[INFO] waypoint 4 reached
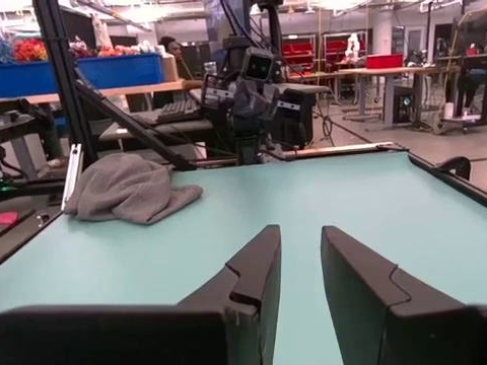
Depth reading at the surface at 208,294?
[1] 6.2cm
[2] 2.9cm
[1] 6.2cm
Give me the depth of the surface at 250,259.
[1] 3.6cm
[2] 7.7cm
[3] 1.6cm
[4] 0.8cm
[2] 7.7cm
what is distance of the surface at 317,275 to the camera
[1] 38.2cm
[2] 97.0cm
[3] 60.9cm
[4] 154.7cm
[1] 38.2cm
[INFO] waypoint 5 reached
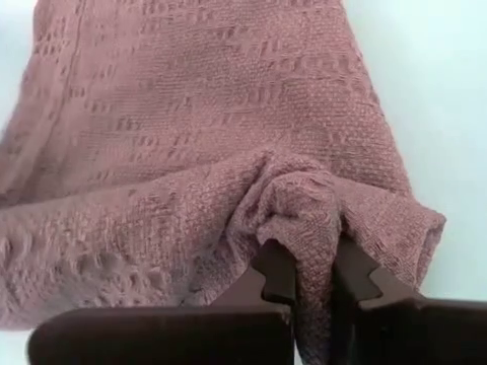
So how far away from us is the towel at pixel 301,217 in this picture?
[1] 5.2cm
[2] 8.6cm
[2] 8.6cm
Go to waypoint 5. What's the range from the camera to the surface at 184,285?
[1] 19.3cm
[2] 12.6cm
[2] 12.6cm
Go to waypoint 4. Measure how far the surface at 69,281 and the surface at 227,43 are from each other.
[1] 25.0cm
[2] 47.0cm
[2] 47.0cm
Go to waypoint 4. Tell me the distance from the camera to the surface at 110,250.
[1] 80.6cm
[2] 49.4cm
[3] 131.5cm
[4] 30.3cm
[2] 49.4cm
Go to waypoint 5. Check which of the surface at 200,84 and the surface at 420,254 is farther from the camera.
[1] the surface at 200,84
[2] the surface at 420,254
[1] the surface at 200,84
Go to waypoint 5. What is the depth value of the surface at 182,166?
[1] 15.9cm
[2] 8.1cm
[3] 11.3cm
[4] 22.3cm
[1] 15.9cm
